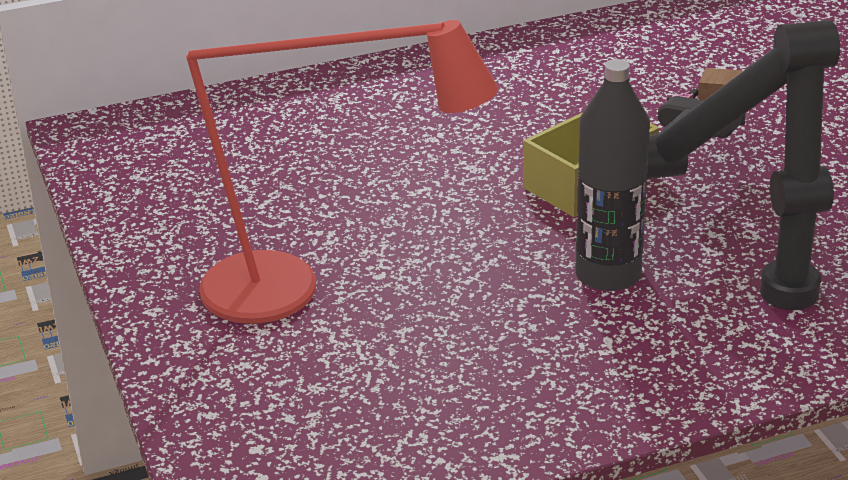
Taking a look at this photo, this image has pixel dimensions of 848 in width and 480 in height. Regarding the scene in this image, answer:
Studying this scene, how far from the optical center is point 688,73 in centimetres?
268.5

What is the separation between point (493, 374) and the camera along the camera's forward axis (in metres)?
2.065

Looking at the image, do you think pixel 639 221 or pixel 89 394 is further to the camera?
pixel 89 394

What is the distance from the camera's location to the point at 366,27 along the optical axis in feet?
9.001

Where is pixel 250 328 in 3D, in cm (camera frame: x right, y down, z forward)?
(-22.3, 11.4, 215.6)

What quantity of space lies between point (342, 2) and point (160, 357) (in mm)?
820

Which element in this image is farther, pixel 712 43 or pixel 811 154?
pixel 712 43

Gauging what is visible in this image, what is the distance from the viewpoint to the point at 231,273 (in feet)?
7.309

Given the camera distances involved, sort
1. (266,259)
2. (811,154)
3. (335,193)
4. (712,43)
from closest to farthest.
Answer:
(811,154)
(266,259)
(335,193)
(712,43)

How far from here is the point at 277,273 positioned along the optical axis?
2.225 metres

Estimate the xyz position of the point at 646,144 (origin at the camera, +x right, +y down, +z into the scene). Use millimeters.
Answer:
(279, -120, 2104)

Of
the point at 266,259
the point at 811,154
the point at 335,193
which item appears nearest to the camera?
the point at 811,154

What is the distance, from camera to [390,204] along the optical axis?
2.390 metres

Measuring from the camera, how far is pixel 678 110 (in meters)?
2.311

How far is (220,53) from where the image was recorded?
2024 millimetres

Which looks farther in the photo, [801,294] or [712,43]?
[712,43]

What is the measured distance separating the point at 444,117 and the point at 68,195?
0.582 meters

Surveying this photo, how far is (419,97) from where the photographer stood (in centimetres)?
264.4

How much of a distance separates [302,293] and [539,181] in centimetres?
40.6

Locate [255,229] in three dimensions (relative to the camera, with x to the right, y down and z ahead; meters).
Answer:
(-0.235, -0.015, 2.346)

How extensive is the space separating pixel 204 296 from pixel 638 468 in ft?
2.029

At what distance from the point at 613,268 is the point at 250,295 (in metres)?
0.473

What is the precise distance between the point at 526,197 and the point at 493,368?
393mm
